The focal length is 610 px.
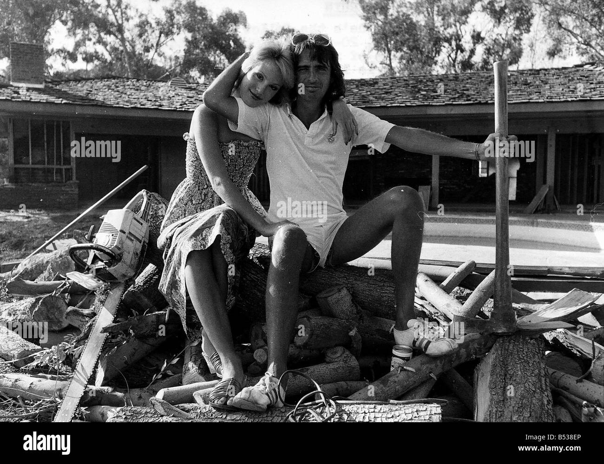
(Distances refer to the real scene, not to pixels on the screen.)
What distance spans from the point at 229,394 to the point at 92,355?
1154 mm

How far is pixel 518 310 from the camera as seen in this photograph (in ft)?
13.0

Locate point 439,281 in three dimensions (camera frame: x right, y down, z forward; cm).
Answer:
(100, 36, 448)

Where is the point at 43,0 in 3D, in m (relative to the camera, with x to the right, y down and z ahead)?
(-8.61, -7.72, 20.47)

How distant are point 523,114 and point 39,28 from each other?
15.6 metres

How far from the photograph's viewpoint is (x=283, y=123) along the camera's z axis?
3.44 metres

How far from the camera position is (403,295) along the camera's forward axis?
10.6 ft

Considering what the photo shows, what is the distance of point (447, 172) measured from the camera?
19.6 metres

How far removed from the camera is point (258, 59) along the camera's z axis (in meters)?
3.37

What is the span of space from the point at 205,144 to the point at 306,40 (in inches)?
31.6

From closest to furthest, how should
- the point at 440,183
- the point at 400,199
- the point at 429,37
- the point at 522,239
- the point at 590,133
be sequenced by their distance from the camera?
the point at 400,199 < the point at 522,239 < the point at 590,133 < the point at 440,183 < the point at 429,37

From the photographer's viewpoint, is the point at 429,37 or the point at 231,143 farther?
the point at 429,37

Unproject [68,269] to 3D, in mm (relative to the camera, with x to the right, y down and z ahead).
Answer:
(-2501, 403, 6570)

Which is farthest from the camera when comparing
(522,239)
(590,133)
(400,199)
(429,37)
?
(429,37)

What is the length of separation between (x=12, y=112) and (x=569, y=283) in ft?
46.3

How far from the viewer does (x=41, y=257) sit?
22.8ft

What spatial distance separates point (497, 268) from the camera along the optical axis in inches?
131

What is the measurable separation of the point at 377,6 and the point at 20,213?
16378 mm

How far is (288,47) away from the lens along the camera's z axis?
3373 millimetres

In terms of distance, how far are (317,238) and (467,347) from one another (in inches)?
38.6

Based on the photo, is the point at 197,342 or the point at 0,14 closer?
the point at 197,342

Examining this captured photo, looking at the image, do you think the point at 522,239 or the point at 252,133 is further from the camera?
the point at 522,239

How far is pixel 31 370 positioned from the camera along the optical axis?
12.8 ft
